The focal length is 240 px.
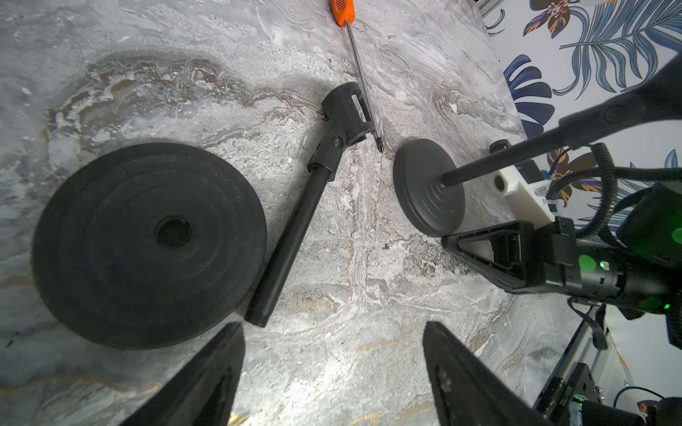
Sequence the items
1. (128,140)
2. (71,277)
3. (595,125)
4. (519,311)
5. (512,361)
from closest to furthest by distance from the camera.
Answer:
(71,277) → (128,140) → (595,125) → (512,361) → (519,311)

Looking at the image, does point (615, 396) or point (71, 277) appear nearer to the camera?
point (71, 277)

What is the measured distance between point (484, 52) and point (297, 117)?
0.538 meters

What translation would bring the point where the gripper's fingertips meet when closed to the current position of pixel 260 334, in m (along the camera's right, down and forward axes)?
(-0.050, 0.033, 0.063)

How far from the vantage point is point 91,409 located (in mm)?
114

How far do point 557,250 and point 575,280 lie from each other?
0.028 meters

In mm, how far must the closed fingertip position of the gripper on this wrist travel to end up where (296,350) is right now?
92

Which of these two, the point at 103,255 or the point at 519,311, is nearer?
the point at 103,255

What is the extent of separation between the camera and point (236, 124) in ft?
0.608

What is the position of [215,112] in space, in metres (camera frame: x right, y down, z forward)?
(-0.091, -0.062, 0.179)

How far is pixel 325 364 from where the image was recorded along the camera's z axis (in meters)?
0.176

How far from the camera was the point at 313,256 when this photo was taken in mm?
192

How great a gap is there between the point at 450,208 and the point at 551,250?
0.097 meters

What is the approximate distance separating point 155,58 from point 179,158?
0.261ft

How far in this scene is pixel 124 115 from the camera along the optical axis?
14.9 centimetres

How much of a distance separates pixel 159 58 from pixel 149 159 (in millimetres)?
82

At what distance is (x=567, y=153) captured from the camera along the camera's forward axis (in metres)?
0.543

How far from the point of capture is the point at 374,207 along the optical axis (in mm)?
240

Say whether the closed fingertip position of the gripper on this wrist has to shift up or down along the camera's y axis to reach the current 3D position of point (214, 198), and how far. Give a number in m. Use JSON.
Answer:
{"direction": "up", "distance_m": 0.052}

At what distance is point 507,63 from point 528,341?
1.999 feet

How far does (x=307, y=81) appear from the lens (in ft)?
0.770

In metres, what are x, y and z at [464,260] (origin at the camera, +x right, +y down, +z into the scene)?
(0.151, 0.065, 0.279)

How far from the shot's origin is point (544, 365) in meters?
0.336

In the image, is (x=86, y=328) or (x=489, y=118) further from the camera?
(x=489, y=118)

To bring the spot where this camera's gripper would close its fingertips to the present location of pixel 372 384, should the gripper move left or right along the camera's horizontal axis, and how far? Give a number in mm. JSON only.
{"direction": "right", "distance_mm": 29}

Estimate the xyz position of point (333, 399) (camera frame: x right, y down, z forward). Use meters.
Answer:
(-0.002, 0.134, 0.173)

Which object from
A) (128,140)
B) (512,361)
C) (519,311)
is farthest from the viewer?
(519,311)
